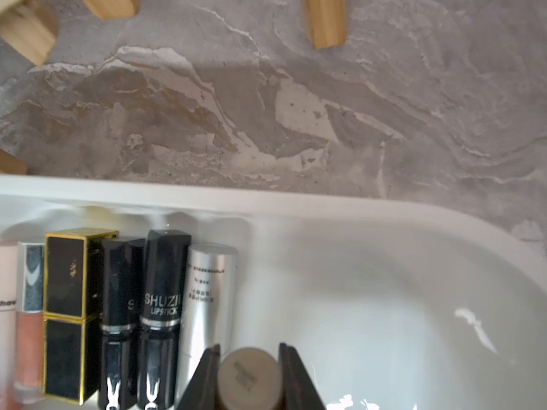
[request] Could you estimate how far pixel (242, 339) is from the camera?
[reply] Depth: 0.134m.
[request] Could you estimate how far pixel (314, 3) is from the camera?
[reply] Depth: 0.107m.
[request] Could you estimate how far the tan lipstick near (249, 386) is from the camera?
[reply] Depth: 0.068m.
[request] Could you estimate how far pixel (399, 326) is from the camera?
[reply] Depth: 0.125m.
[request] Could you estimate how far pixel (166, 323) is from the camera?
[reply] Depth: 0.116m.
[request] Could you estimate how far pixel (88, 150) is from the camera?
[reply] Depth: 0.144m.
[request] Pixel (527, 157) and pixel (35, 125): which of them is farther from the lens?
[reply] Pixel (35, 125) is more distant.
